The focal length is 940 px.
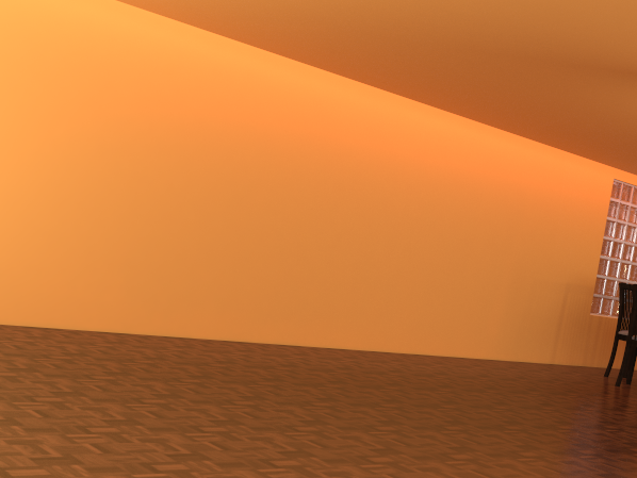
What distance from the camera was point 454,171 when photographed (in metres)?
7.04

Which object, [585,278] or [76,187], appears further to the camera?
[585,278]

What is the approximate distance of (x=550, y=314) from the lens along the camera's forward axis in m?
7.97

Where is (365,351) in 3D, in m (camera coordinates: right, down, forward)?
(0.33, 0.79, 6.60)

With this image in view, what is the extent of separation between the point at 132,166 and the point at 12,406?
2.40m

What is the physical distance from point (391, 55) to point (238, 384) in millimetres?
1847

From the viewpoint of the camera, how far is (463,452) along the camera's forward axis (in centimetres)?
361

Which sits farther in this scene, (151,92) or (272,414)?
(151,92)

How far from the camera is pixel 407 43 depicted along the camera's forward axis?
14.8ft

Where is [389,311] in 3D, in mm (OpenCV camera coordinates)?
(511, 521, 6770)

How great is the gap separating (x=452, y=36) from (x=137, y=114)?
2.00 m

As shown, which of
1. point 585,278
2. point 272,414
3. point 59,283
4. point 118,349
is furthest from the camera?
point 585,278

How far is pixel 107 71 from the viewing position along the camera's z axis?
5234mm

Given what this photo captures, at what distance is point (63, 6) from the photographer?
16.6 feet

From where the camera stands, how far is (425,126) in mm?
6795

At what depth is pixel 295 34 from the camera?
4785 mm

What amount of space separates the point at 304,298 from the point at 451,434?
96.1 inches

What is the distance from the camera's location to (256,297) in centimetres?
602

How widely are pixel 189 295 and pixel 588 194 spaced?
13.2 ft

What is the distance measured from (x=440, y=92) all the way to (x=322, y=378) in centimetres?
188

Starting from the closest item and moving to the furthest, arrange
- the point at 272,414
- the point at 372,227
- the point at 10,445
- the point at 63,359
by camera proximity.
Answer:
1. the point at 10,445
2. the point at 272,414
3. the point at 63,359
4. the point at 372,227

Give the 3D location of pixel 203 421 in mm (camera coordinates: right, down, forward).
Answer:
(-413, 659, 3440)

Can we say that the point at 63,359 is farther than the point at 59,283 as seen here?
No
